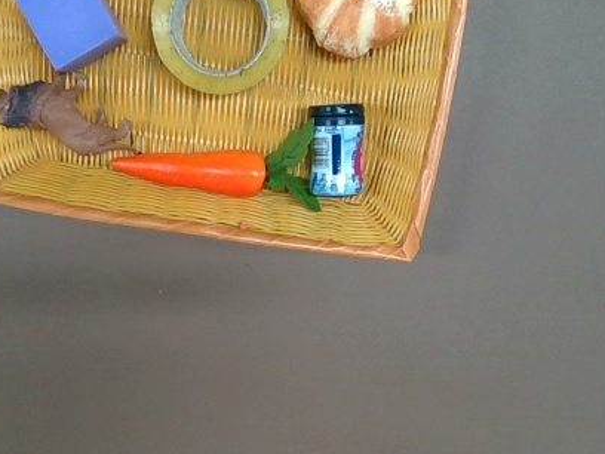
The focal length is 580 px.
Input: Which of these two is further from the camera: pixel <455, 330>, the yellow tray at pixel <196, 226>?
Output: pixel <455, 330>
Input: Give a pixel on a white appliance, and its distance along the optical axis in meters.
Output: Not in the image.
